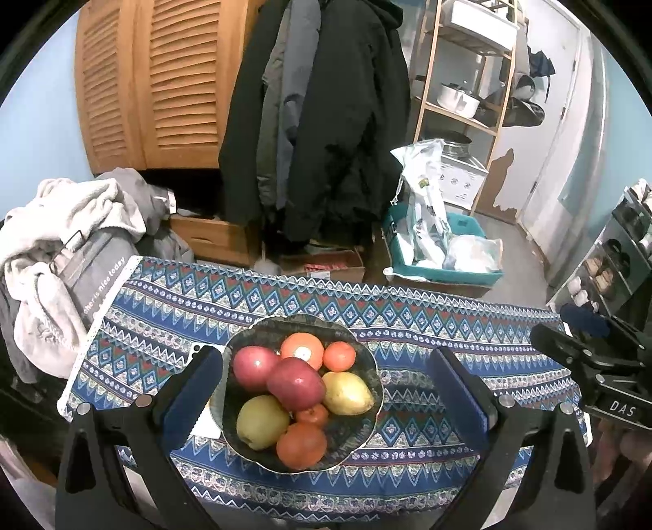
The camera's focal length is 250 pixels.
In the depth comparison of the point at (515, 130) and the point at (170, 195), the closer one is the point at (170, 195).
Checking the bowl at (369, 367) against the point at (378, 145), the farther from the camera turns out to be the point at (378, 145).
Between the point at (480, 146) and the point at (517, 352), the one more in the foreground is the point at (517, 352).
Measured from the camera, the point at (408, 406) is 32.4 cm away.
